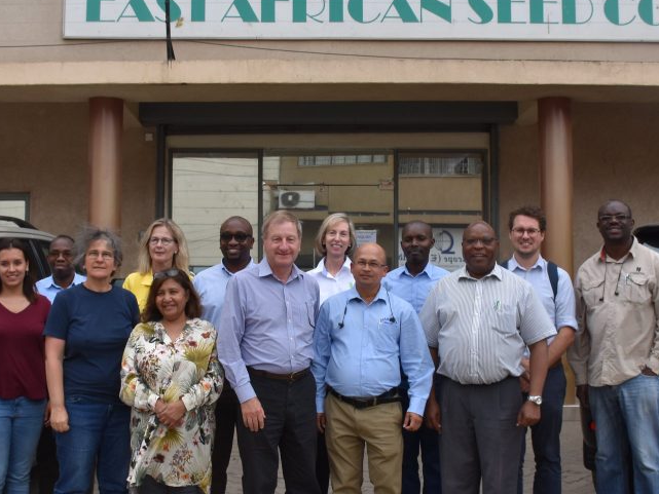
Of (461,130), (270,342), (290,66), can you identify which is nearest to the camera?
(270,342)

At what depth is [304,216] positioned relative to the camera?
1093 centimetres

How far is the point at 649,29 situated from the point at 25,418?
26.1 ft

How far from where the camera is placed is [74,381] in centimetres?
453

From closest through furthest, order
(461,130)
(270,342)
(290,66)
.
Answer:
(270,342) → (290,66) → (461,130)

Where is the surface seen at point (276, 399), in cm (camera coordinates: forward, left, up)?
(452, 27, -77)

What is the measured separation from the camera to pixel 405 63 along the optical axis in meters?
9.17

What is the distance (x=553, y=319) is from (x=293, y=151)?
20.8 ft

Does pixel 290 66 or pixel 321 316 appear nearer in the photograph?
pixel 321 316

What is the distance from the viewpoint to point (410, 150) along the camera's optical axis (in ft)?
35.7

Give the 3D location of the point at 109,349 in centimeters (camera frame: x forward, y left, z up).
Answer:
(454, 113, -53)

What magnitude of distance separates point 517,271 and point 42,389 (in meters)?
2.71

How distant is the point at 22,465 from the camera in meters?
4.77

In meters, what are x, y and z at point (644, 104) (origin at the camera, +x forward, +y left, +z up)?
(10.75, -3.80, 1.73)

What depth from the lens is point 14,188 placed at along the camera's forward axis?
10.9 meters

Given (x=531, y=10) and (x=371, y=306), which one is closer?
(x=371, y=306)

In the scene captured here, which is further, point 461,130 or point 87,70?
point 461,130

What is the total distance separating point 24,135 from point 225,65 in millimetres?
3274

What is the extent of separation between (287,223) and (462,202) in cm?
659

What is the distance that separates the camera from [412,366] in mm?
4688

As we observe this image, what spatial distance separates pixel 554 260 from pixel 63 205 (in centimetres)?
587

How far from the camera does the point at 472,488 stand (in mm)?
4656

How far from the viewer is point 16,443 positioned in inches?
187
